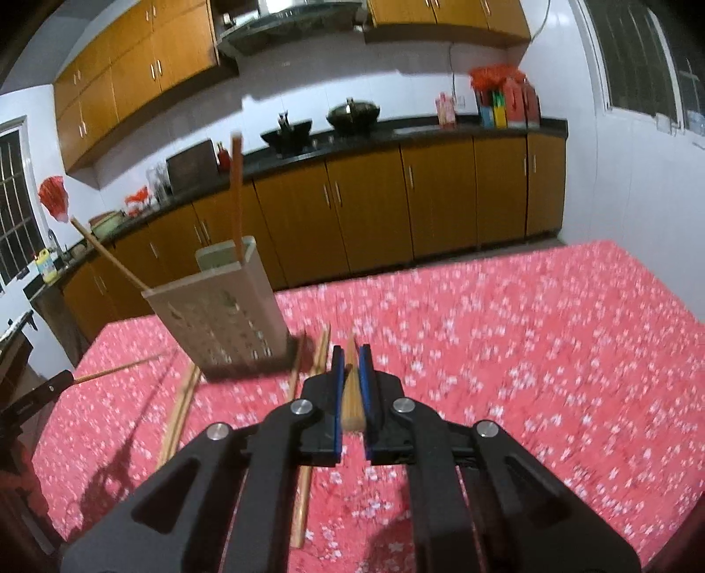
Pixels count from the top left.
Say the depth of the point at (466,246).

152 centimetres

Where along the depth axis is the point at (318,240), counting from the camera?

143 centimetres

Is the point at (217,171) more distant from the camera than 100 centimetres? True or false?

true

